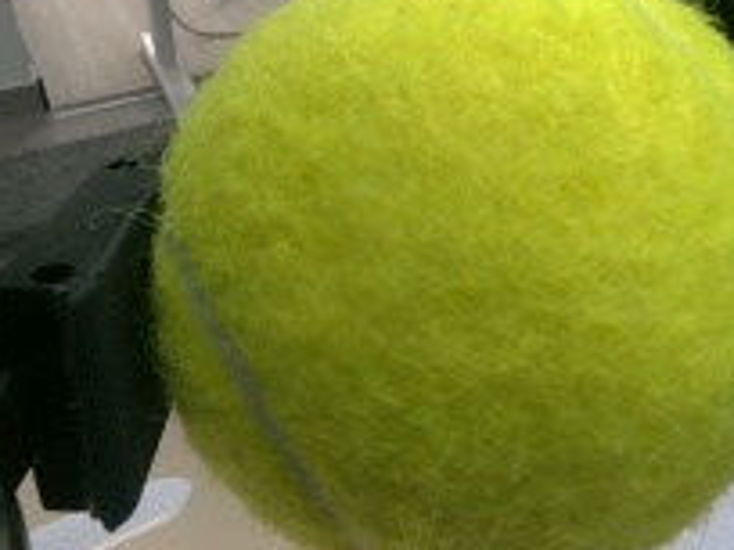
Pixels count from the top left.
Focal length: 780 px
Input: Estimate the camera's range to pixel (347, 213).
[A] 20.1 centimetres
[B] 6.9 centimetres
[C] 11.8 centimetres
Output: [B] 6.9 centimetres
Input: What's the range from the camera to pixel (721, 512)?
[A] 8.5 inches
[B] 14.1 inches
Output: [B] 14.1 inches
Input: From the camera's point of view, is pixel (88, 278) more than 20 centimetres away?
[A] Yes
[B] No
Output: [B] No
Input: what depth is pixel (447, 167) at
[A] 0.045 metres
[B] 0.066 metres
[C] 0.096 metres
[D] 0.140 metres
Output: [B] 0.066 metres
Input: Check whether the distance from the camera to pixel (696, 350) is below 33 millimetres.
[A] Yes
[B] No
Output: [B] No
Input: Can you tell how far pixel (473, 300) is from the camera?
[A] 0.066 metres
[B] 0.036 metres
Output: [A] 0.066 metres
